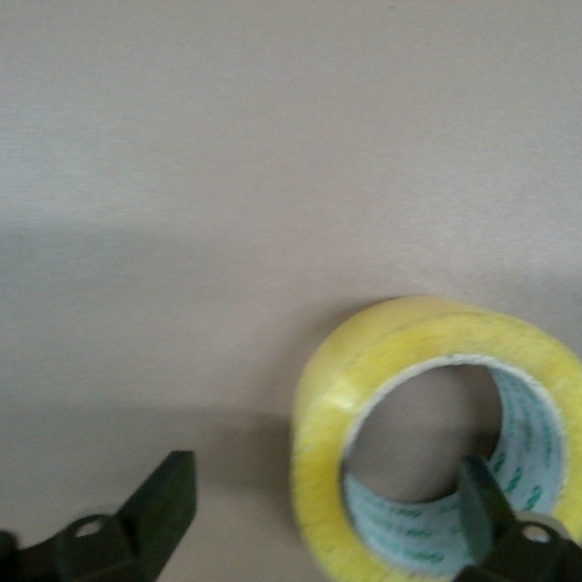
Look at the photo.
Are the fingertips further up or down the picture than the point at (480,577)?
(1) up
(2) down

1

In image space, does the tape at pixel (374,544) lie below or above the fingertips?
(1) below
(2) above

1

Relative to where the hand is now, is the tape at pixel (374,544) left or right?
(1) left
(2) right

2

